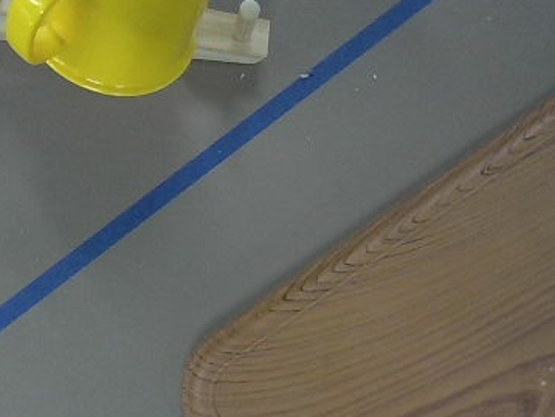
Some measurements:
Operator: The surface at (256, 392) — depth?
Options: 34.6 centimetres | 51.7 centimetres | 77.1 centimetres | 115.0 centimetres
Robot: 34.6 centimetres
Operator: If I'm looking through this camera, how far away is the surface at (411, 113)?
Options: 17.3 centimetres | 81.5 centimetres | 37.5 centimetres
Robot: 37.5 centimetres
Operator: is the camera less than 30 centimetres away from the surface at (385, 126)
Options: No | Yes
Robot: No
